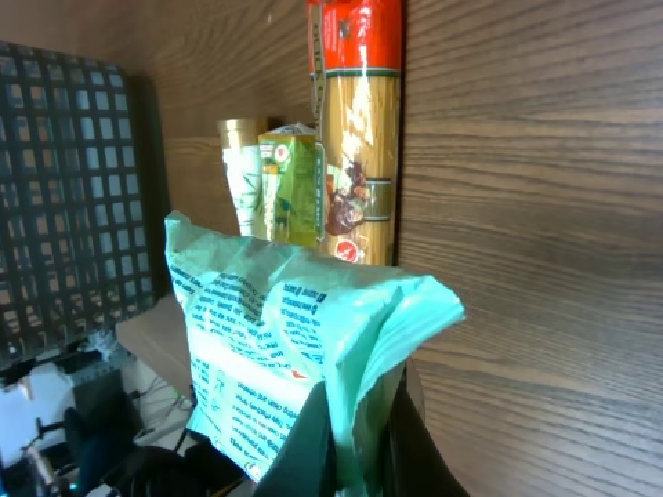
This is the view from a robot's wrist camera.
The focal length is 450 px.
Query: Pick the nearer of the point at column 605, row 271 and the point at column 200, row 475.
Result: the point at column 605, row 271
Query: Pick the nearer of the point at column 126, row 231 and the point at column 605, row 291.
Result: the point at column 605, row 291
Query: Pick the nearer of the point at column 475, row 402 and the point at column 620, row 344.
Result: the point at column 620, row 344
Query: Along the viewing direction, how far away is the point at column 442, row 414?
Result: 356 millimeters
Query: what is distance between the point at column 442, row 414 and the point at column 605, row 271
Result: 177 millimeters
